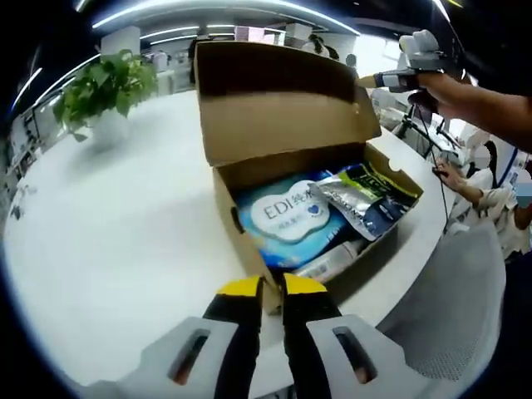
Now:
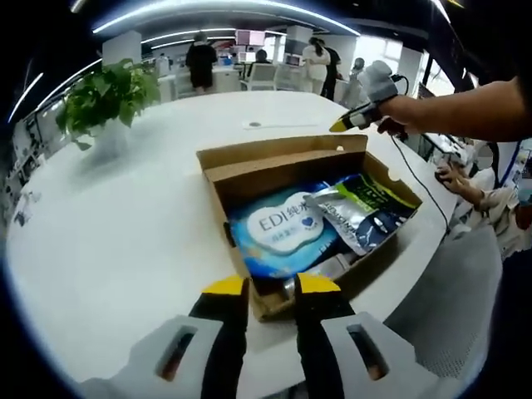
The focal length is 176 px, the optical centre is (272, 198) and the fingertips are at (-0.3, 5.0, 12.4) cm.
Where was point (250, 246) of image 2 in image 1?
[255, 235]
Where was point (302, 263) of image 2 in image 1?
[310, 252]
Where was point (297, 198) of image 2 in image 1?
[301, 186]
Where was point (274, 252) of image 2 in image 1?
[281, 240]
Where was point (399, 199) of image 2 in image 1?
[401, 188]
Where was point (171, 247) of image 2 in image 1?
[174, 237]
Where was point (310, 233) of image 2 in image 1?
[317, 221]
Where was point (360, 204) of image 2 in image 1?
[364, 192]
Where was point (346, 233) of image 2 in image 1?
[353, 219]
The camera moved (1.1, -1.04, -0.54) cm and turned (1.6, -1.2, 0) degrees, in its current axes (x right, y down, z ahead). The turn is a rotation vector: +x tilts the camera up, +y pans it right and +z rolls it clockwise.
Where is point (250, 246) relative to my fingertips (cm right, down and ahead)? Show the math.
In image 1: (255, 235)
Lens distortion: small
Corrected for the turn = (255, 235) rotated by (-1.6, 1.2, 0) degrees = (259, 240)
Disparity in x = 259 - 250 = 9 px, too small to triangulate
Estimated depth: about 20.5 cm
Right of the camera: about -2.6 cm
Down from the camera: about 5.8 cm
From the fingertips = (right, down, depth) - fingertips = (-2.6, 5.8, 20.5) - (-0.3, 5.0, 12.4) = (-2.3, 0.8, 8.1) cm
Would the fingertips close on that exact spot? no
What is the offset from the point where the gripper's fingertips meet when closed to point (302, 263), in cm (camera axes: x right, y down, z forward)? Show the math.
In image 1: (310, 252)
Lens distortion: too large to triangulate
Estimated depth: about 19.9 cm
Right of the camera: about 3.6 cm
Down from the camera: about 7.9 cm
From the fingertips = (right, down, depth) - fingertips = (3.6, 7.9, 19.9) - (-0.3, 5.0, 12.4) = (3.9, 2.9, 7.5) cm
Would the fingertips close on that exact spot? no
